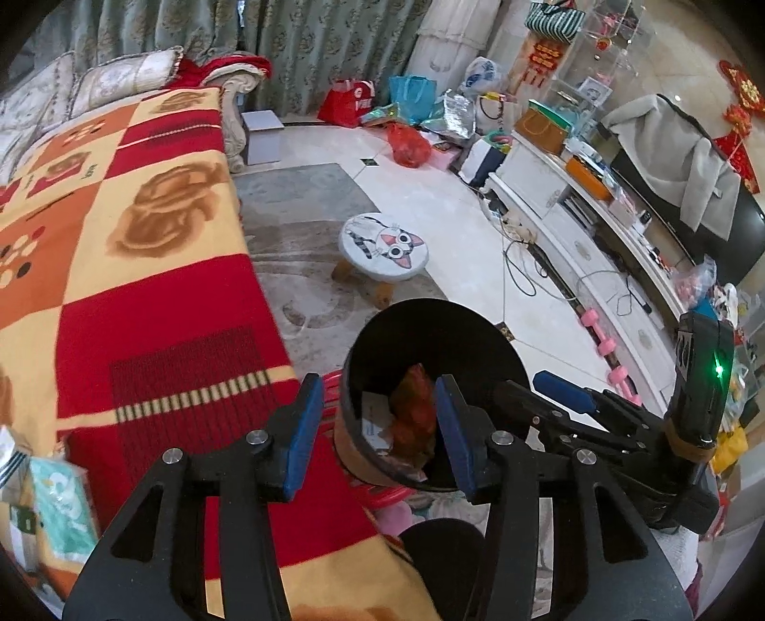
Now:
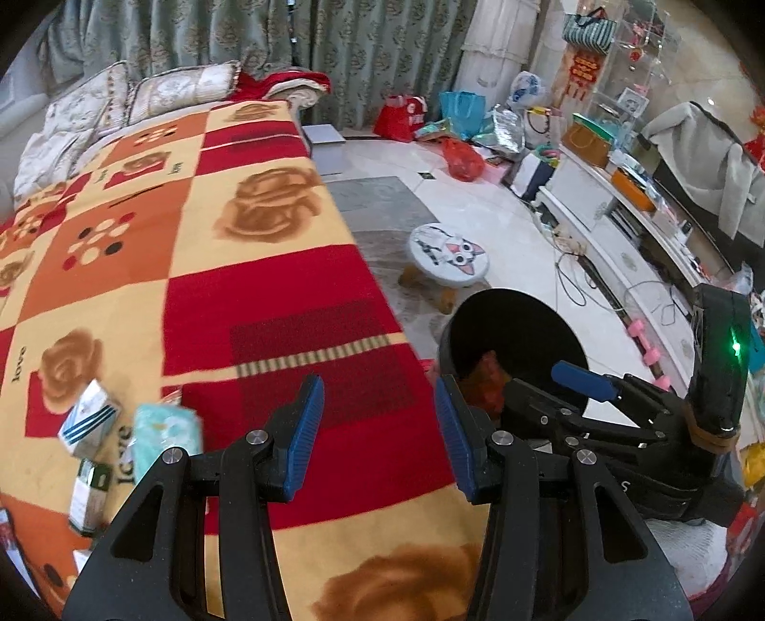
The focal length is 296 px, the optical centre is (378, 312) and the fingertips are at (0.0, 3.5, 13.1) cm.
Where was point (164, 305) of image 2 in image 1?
[57, 338]
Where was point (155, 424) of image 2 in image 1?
[44, 480]
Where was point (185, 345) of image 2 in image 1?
[73, 384]
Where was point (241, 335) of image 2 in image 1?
[121, 372]
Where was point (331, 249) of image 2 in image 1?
[218, 262]
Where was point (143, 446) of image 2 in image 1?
[41, 500]
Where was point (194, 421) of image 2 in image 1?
[74, 477]
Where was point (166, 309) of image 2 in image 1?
[58, 342]
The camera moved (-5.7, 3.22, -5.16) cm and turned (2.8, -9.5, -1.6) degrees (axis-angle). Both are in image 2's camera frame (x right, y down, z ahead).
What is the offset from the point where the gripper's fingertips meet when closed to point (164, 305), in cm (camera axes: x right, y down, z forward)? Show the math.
In image 1: (57, 338)
Lens distortion: too large to triangulate
Depth by eye ≈ 25.0 cm
Right of the camera ≈ -22.4 cm
Down from the camera ≈ -0.7 cm
Offset = (right, down, depth) - fingertips = (-22.4, -0.7, 25.0) - (0.0, 3.5, 13.1) = (-22.4, -4.2, 11.9) cm
Would closing now pinch that exact spot? no
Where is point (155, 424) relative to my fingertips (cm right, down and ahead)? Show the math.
In image 1: (44, 480)
Lens distortion: too large to triangulate
Depth by eye ≈ 14.6 cm
Right of the camera ≈ -15.0 cm
Down from the camera ≈ 7.6 cm
Offset = (right, down, depth) - fingertips = (-15.0, 7.6, 14.6) - (0.0, 3.5, 13.1) = (-15.0, 4.1, 1.5) cm
Would closing now pinch that exact spot? no
